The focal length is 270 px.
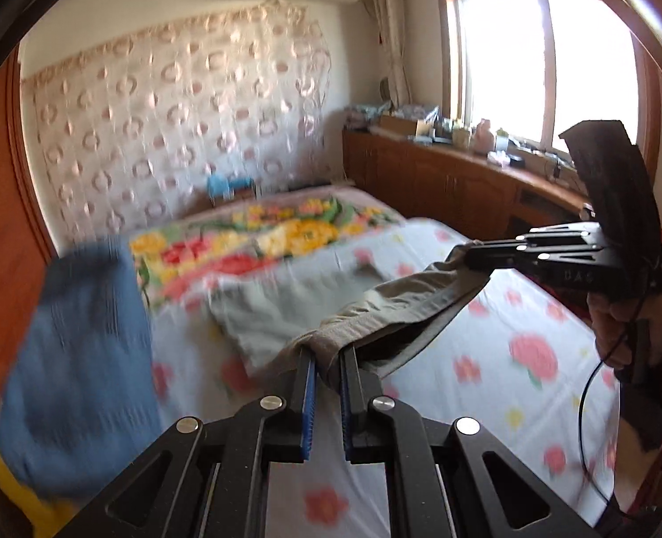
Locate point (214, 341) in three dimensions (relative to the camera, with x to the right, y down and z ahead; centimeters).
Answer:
(-13.2, 8.1, 28.6)

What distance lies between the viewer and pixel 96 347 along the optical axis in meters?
0.165

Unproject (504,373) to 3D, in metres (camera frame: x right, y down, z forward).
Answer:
(0.184, 0.107, 0.234)

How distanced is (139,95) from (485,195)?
7.611ft

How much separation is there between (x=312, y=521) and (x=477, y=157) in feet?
5.929

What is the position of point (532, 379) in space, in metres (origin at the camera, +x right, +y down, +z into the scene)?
(0.220, 0.115, 0.222)

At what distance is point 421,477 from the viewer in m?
0.048

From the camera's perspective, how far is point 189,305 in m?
0.336

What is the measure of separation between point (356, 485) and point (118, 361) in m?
0.223

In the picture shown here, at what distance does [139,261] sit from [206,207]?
1117 mm

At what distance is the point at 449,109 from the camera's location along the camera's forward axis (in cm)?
172.6

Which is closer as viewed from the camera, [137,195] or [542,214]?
[542,214]

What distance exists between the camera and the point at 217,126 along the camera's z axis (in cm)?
171.7

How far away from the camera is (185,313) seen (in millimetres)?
325

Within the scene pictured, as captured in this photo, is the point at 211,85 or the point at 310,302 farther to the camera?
the point at 211,85

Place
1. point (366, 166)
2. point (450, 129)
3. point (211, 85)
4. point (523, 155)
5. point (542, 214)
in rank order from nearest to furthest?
point (542, 214)
point (523, 155)
point (211, 85)
point (450, 129)
point (366, 166)

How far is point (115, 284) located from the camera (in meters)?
0.220

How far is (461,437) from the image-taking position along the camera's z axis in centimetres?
6.0

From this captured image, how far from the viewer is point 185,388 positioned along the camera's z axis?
9.25 inches

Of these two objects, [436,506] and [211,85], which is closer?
[436,506]

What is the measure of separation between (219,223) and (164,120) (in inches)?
42.64

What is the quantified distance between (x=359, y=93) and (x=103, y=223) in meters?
2.368

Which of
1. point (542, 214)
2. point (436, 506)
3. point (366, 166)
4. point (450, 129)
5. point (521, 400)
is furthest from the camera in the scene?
point (366, 166)
